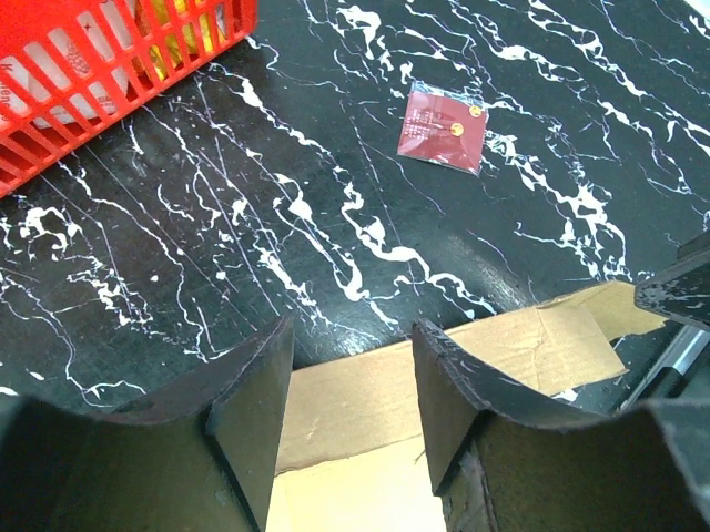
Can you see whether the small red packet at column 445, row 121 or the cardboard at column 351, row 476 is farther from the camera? the small red packet
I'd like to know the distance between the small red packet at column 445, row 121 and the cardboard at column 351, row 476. 28.7 cm
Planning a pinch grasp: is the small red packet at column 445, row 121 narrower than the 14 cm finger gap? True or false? true
